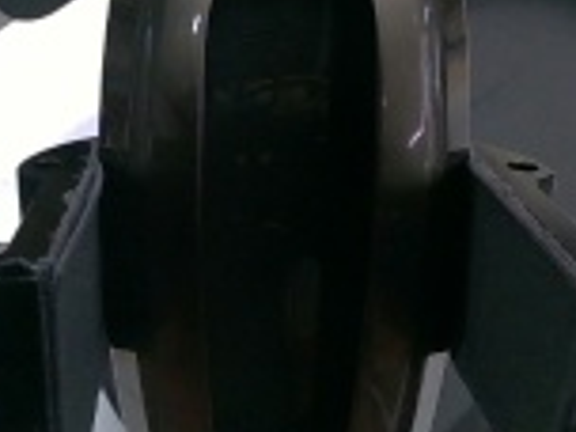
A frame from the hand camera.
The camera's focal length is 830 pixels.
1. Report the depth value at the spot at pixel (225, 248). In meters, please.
0.080m or so.
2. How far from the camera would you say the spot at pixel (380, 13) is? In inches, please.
Its depth is about 2.9in.
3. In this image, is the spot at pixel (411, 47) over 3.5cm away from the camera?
Yes.
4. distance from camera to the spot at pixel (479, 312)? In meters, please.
About 0.085m.
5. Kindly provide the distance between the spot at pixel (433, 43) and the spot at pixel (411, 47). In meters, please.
Estimated: 0.003m.
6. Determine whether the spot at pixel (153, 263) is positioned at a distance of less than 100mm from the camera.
Yes.
